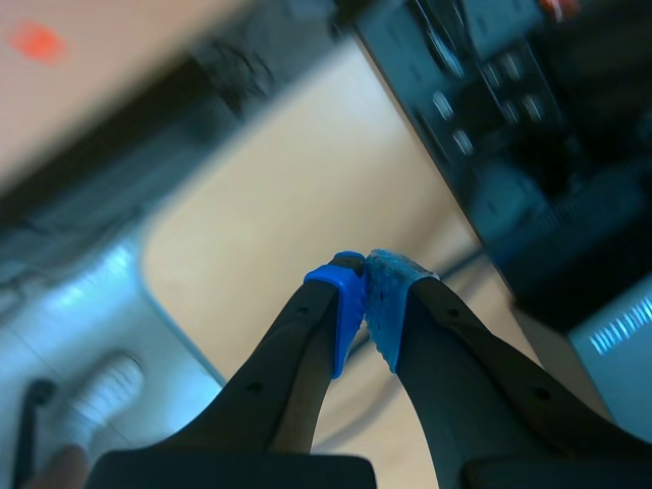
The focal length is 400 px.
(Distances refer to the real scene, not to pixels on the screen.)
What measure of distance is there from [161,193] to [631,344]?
35.5cm

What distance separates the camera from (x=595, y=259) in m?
0.326

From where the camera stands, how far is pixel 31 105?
272 millimetres

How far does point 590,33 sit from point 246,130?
0.239 meters

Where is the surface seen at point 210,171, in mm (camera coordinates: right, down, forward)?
(-87, -59, 293)

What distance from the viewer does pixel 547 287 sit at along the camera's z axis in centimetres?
33.2

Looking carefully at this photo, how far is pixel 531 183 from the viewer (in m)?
0.322

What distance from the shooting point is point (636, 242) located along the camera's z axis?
0.315 metres

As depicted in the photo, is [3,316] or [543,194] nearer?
[543,194]

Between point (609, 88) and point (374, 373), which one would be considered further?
point (374, 373)

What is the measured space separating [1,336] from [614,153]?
121.5cm

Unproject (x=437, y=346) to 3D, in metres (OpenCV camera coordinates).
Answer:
(0.024, 0.021, 0.089)

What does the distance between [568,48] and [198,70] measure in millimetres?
263

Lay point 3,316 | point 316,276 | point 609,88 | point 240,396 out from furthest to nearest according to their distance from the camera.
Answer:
point 3,316
point 609,88
point 316,276
point 240,396

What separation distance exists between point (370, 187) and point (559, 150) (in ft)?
0.512

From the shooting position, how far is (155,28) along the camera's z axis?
27.5 cm

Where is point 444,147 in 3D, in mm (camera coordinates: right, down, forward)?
(89, -82, 310)

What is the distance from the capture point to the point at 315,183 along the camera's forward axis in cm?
30.6

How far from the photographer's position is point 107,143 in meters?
0.288

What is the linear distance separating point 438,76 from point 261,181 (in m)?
0.154

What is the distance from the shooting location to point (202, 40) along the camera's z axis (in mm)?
283

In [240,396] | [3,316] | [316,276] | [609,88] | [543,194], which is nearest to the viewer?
[240,396]

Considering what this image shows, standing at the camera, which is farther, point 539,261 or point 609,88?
point 539,261
